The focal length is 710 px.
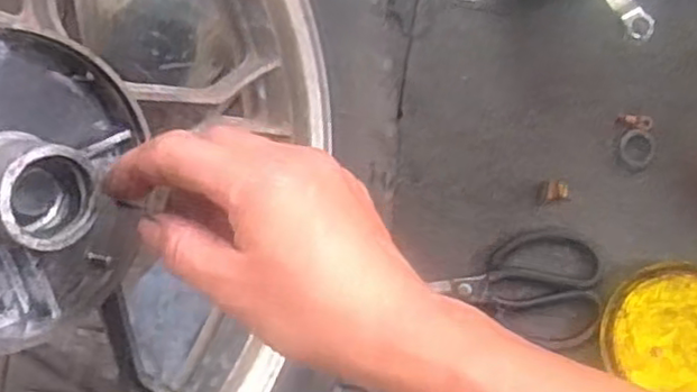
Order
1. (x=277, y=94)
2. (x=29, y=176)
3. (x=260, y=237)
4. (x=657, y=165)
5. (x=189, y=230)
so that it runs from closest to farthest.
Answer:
(x=260, y=237), (x=189, y=230), (x=29, y=176), (x=277, y=94), (x=657, y=165)

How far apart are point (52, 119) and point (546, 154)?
0.371 metres

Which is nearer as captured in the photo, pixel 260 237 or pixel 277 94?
pixel 260 237

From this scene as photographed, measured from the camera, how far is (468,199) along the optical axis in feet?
1.932

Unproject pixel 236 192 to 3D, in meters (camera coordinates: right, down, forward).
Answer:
(-0.041, -0.001, 0.284)

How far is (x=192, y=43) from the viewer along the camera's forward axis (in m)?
0.633

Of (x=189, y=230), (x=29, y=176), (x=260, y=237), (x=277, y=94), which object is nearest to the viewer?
(x=260, y=237)

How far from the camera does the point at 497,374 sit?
250mm

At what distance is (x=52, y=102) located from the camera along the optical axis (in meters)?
0.375

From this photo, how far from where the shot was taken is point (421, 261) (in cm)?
58.5

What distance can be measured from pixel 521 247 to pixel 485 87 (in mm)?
138

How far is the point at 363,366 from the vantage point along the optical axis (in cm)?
26.6

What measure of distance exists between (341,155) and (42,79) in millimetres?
197

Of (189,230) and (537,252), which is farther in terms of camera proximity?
(537,252)

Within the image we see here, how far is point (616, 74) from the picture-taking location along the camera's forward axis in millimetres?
573

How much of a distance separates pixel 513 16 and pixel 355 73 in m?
0.168

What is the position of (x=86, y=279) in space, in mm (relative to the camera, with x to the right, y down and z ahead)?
(-131, 43, 395)

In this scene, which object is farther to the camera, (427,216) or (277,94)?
(427,216)

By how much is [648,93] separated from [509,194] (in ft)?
0.479

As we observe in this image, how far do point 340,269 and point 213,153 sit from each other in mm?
70

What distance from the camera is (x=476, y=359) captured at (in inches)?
10.02

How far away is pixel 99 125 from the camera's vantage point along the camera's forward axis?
0.395 meters

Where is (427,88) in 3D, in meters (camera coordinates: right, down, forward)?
(0.066, -0.090, 0.591)
